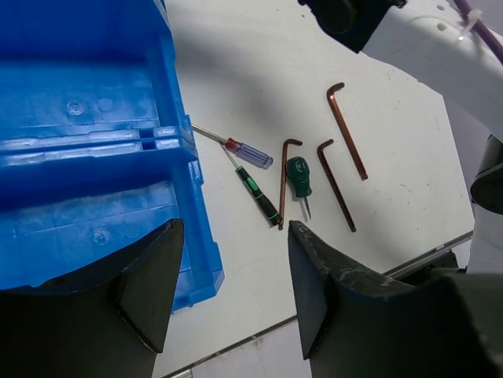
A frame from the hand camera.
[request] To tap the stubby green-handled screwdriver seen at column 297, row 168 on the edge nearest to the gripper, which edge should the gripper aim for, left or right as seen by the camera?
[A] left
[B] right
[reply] A
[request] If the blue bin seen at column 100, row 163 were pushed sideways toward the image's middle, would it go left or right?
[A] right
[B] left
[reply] A
